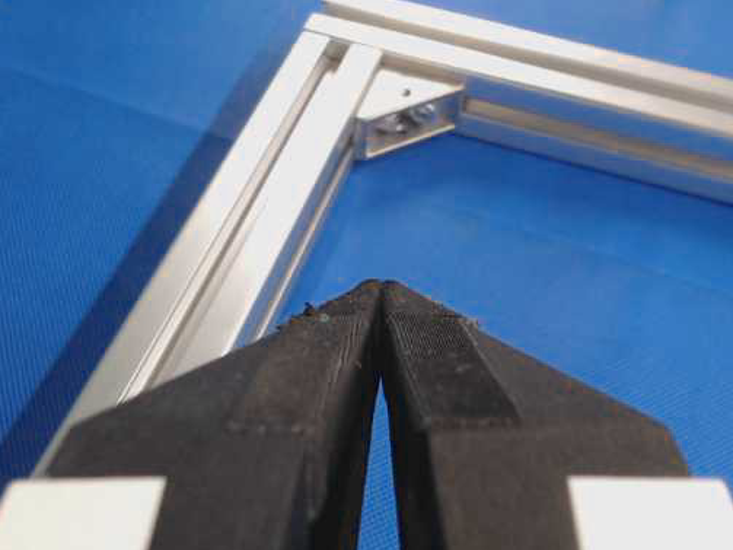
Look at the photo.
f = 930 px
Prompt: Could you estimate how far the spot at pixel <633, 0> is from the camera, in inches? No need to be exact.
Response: I'd say 15in.

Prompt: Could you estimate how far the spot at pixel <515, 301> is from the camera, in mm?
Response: It's about 282mm away.

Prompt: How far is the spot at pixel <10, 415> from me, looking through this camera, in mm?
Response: That's 250mm.

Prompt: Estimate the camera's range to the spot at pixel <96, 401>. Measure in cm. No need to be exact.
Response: That's 23cm.

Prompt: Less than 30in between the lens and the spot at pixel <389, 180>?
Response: yep

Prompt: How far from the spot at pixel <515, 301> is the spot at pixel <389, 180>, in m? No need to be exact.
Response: Around 0.06m.

